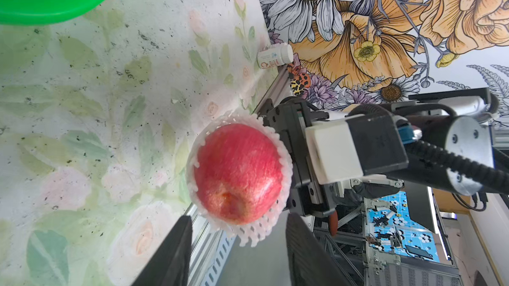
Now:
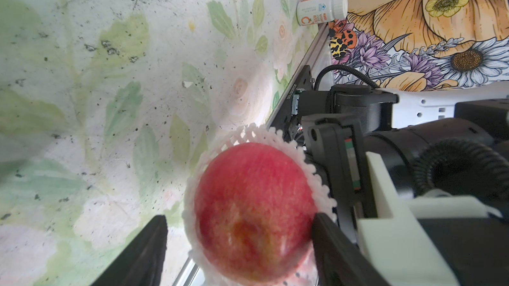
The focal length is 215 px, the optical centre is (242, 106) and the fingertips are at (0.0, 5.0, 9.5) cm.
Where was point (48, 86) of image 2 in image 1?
[97, 92]
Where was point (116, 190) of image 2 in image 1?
[127, 162]
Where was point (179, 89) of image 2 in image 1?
[168, 103]
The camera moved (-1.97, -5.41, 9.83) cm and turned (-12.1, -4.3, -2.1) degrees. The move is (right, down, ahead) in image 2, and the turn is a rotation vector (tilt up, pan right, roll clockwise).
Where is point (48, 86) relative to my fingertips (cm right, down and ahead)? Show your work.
Same point in image 1: (97, 92)
Lens distortion: small
Without the rotation = (97, 92) rotated by (12.1, 4.3, 2.1) degrees = (116, 42)
Parallax in x = 116 − 48 = 68 px
Pixels from centre = 116 − 242 = -126 px
Depth = (focal length × move right − pixels from centre × move ahead) ÷ parallax = (215 × (-1.97) − (-126) × 9.83) ÷ 68 = (-423.55 − (-1238.58)) ÷ 68 = 815.03 ÷ 68 = 12.0 cm
Right of the camera = (x − centre x) × depth ÷ focal length = (48 − 242) × 12.0 ÷ 215 = -10.8 cm
Down from the camera = (y − centre y) × depth ÷ focal length = (86 − 106) × 12.0 ÷ 215 = -1.1 cm
Offset = (right, down, depth) − fingertips = (-10.8, -1.1, 12.0) − (0.0, 5.0, 9.5) = (-10.8, -6.1, 2.5) cm
Between the fingers? no
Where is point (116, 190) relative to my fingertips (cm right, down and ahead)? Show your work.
Same point in image 1: (127, 162)
Lens distortion: small
Without the rotation = (127, 162) rotated by (12.1, 4.3, 2.1) degrees = (149, 111)
Parallax in y = 111 − 190 = -79 px
Pixels from centre = 111 − 106 = 5 px
Depth = (focal length × move down − pixels from centre × move ahead) ÷ parallax = (215 × (-5.41) − 5 × 9.83) ÷ (-79) = (-1163.15 − 49.15) ÷ (-79) = -1212.3 ÷ (-79) = 15.3 cm
Right of the camera ≈ -8.9 cm
Down from the camera ≈ 5.6 cm
Offset = (right, down, depth) − fingertips = (-8.9, 5.6, 15.3) − (0.0, 5.0, 9.5) = (-8.9, 0.6, 5.8) cm
Between the fingers? no
